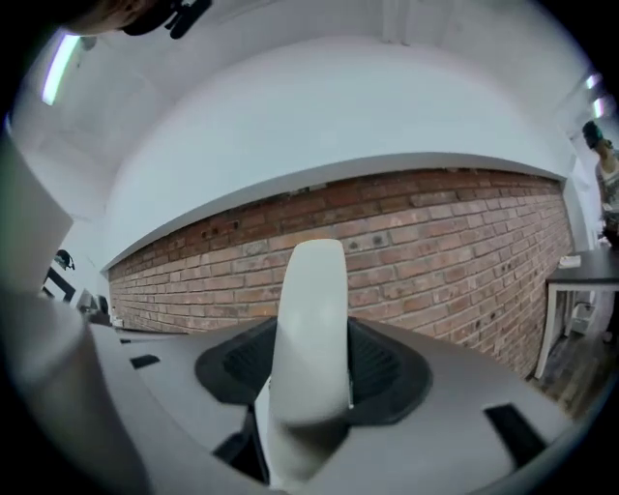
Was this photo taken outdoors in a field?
No, it was taken inside a room.
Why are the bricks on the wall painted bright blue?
They're reddish-brown, not blue.
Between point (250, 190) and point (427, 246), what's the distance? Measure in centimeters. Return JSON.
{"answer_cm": 64.8}
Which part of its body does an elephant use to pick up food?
An elephant uses its trunk to pick up food.
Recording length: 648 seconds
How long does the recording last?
The recording lasts 648 seconds.
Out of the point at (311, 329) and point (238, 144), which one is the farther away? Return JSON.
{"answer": "point (238, 144)"}
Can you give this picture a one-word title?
Brickwork
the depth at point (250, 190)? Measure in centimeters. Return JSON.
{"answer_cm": 45.5}
